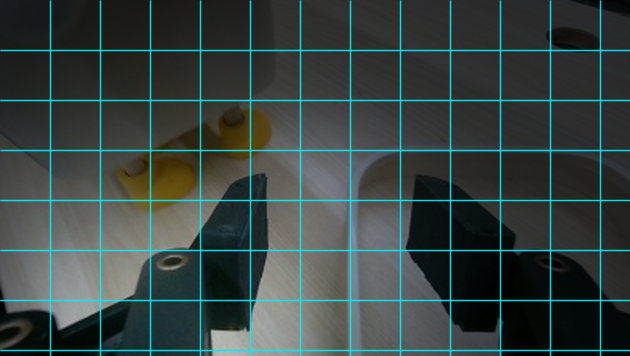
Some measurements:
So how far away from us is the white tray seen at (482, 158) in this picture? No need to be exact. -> 236 mm, roughly.
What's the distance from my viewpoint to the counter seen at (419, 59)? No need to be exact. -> Somewhere near 344 mm.
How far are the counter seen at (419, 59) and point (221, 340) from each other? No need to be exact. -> Approximately 301 mm.
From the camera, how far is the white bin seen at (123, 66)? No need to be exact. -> Around 143 mm.
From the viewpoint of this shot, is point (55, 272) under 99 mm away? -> No.
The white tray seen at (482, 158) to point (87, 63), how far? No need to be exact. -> Roughly 229 mm.
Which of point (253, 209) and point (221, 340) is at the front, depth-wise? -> Point (253, 209) is closer to the camera.
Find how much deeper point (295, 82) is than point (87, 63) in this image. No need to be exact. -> My estimate is 197 mm.
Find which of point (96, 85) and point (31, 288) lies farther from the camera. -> Point (31, 288) is deeper.
